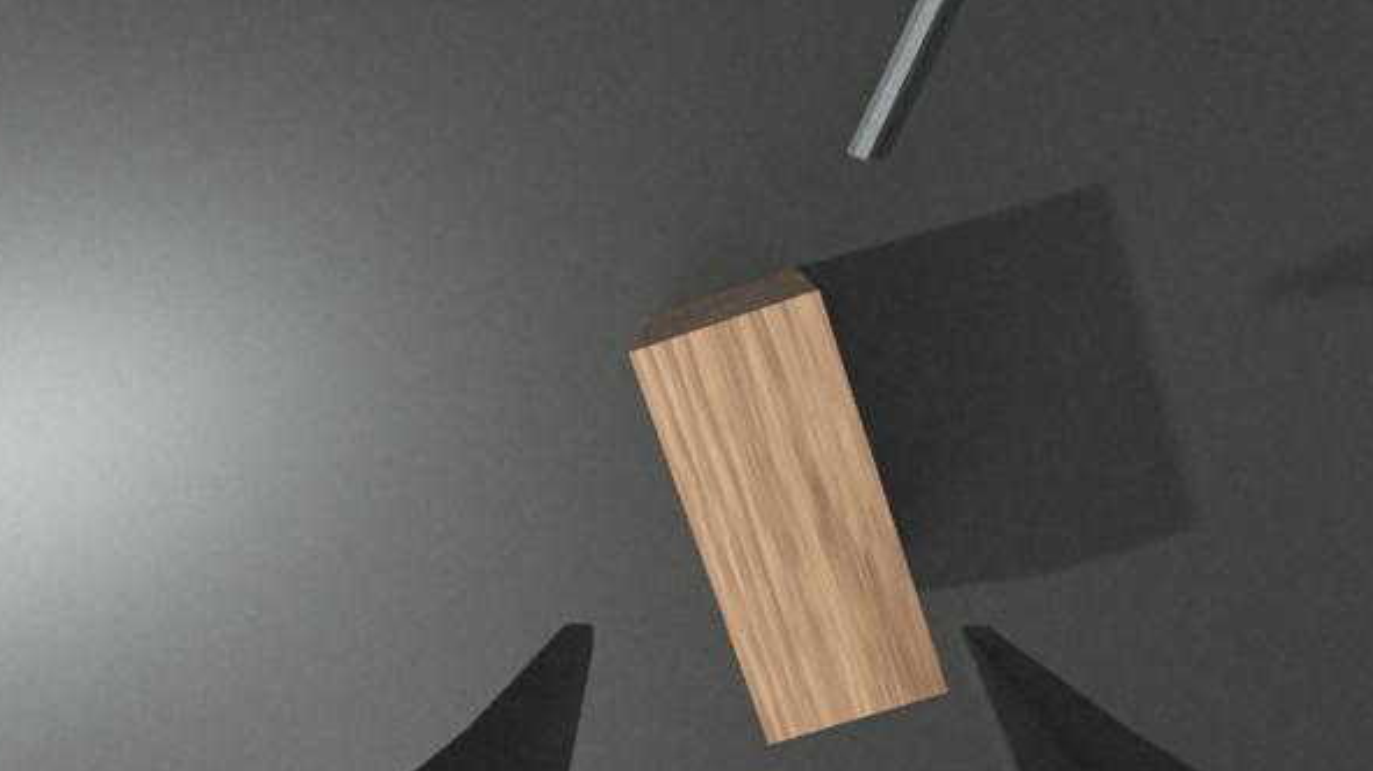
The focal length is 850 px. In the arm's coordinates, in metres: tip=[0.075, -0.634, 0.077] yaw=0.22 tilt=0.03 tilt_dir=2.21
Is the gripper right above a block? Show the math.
Block: at (786, 505)
Spot straight below the gripper: (761, 503)
Error right in the image ≈ 0.006 m
Error up in the image ≈ 0.000 m
Image right, in the arm's axes = (cos(yaw), sin(yaw)) = (cos(0.22), sin(0.22)) = (0.976, 0.218)
Image up, in the arm's axes = (-sin(yaw), cos(yaw)) = (-0.218, 0.976)
Move = error right × image right + error up × image up = 0.006 × (0.976, 0.218) + 0.000 × (-0.218, 0.976) = (0.006, 0.001) m
Target = tip + move = (0.075, -0.634) + (0.006, 0.001) = (0.081, -0.633) m
Distance to move = √(0.006² + 0.001²) = 0.006 m
Lined up (within 0.02 m)? 0.006 < 0.02, so yes
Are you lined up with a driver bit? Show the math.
Driver bit: at (902, 63)
Spot straight below the gripper: (761, 503)
Error right in the image ≈ 0.041 m
Error up in the image ≈ 0.107 m
Image right, in the arm's axes = (cos(yaw), sin(yaw)) = (cos(0.22), sin(0.22)) = (0.976, 0.218)
Image up, in the arm's axes = (-sin(yaw), cos(yaw)) = (-0.218, 0.976)
Move = error right × image right + error up × image up = 0.041 × (0.976, 0.218) + 0.107 × (-0.218, 0.976) = (0.017, 0.113) m
Target = tip + move = (0.075, -0.634) + (0.017, 0.113) = (0.092, -0.521) m
Distance to move = √(0.017² + 0.113²) = 0.114 m
Lined up (within 0.02 m)? 0.114 ≥ 0.02, so no
